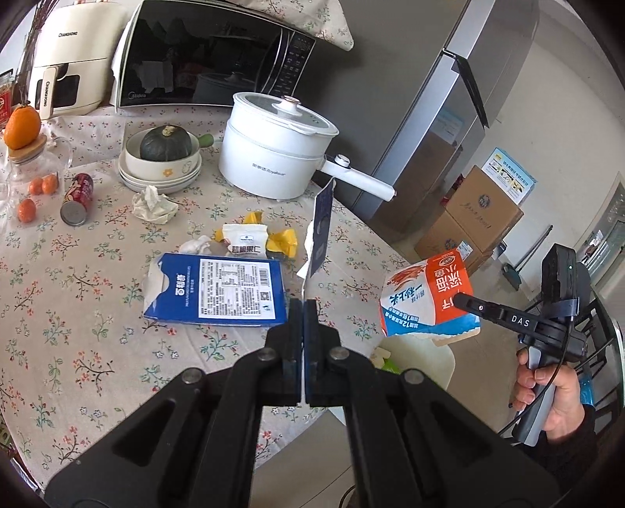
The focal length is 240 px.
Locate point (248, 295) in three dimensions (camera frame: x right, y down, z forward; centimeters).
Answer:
(-6.6, 6.0, 28.4)

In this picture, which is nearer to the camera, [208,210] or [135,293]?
[135,293]

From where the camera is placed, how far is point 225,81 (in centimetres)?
44.7

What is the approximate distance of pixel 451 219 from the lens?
1064 mm

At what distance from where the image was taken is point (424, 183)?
79.1cm

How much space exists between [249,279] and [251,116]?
282mm

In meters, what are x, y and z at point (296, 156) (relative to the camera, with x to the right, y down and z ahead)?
(-0.011, -0.165, 0.426)

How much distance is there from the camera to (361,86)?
58.7 cm

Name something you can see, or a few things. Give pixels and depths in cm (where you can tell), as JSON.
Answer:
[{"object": "table", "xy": [78, 313]}, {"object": "orange carton", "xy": [428, 295], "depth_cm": 26.6}]

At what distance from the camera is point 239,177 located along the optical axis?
17.78 inches

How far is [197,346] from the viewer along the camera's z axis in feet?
0.788

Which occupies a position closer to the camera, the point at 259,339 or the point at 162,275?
the point at 162,275

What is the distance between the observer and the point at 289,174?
17.88 inches

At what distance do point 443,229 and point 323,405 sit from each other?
1.281 meters

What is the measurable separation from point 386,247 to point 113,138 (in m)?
0.694

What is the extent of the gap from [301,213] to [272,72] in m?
0.373

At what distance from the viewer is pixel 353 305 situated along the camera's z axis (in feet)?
1.237

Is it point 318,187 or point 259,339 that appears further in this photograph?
point 318,187
